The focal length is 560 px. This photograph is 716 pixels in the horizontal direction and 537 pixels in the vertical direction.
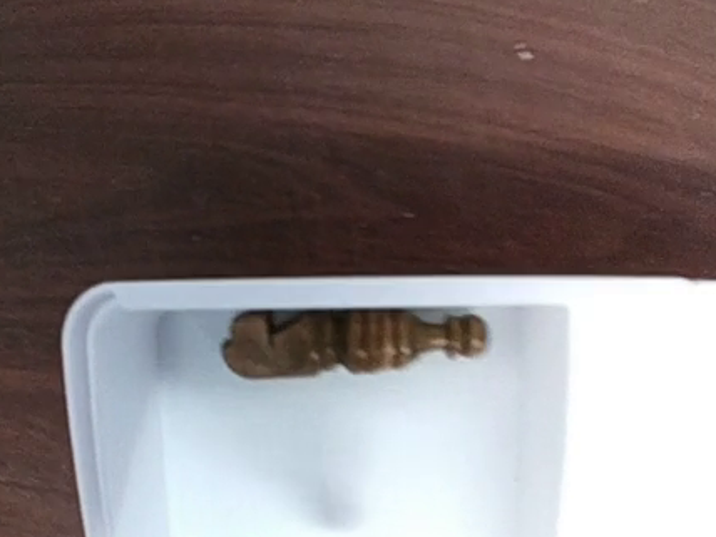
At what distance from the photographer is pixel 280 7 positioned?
0.506ft

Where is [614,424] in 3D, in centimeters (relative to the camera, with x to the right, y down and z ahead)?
(7.4, 4.3, 14.6)

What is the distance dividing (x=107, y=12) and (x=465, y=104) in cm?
11.2

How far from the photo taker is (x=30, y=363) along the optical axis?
0.475 ft

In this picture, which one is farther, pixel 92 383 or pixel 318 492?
pixel 318 492

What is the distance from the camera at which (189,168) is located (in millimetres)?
150

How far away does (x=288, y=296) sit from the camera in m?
0.107

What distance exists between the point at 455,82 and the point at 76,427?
13.1cm

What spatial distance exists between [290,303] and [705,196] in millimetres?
134

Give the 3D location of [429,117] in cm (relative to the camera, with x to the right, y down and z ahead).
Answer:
(2.0, -4.2, 15.3)

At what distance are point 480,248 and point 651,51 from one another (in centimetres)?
9.0

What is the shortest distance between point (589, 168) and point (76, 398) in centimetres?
14.6

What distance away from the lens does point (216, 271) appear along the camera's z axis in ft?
0.486

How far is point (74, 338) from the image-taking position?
105 mm

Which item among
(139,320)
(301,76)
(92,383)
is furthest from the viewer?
(301,76)

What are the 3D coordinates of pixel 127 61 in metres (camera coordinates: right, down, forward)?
(-0.067, -0.063, 0.152)

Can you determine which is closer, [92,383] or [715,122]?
[92,383]

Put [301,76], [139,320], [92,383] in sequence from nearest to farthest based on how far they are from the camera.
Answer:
[92,383]
[139,320]
[301,76]

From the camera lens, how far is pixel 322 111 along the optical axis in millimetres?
152

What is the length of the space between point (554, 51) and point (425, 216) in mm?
67

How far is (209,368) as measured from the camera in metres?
0.143

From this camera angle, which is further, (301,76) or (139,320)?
(301,76)

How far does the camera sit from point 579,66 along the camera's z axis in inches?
6.13
